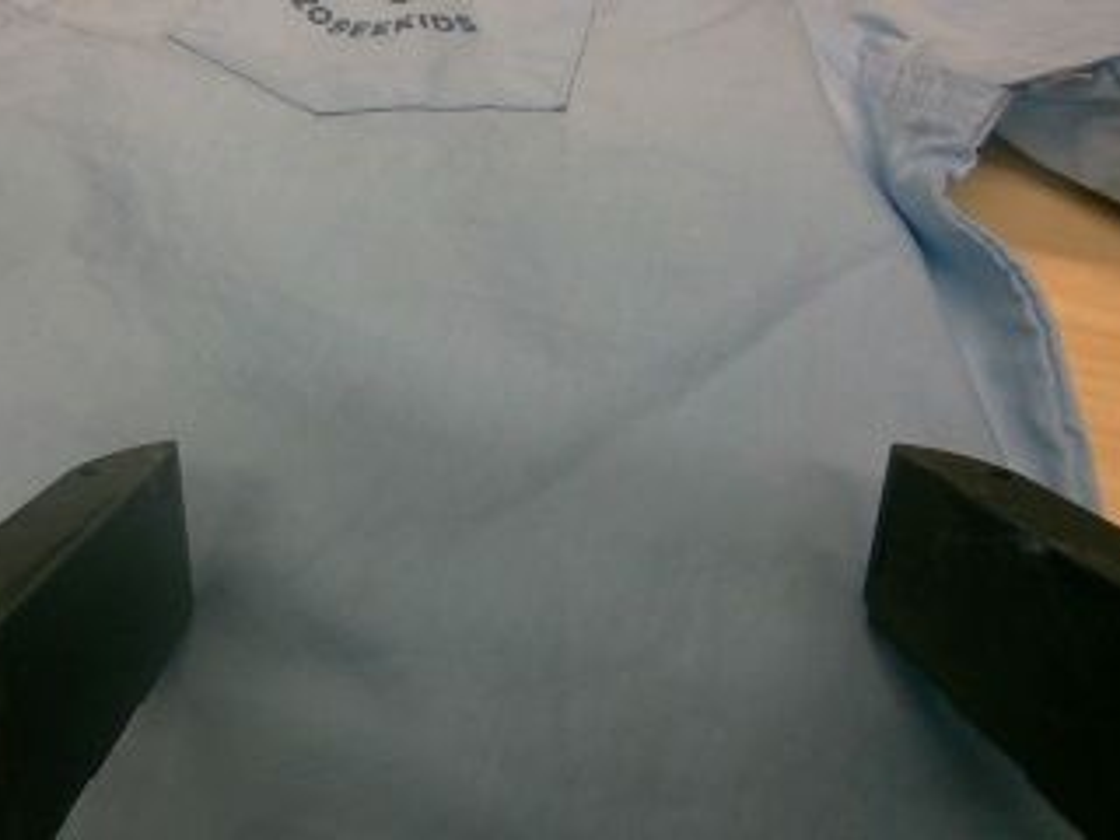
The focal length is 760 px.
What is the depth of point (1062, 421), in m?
0.10
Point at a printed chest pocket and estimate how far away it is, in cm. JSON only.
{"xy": [386, 54], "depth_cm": 15.7}
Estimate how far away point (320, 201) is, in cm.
13.5
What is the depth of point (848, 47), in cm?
15.5
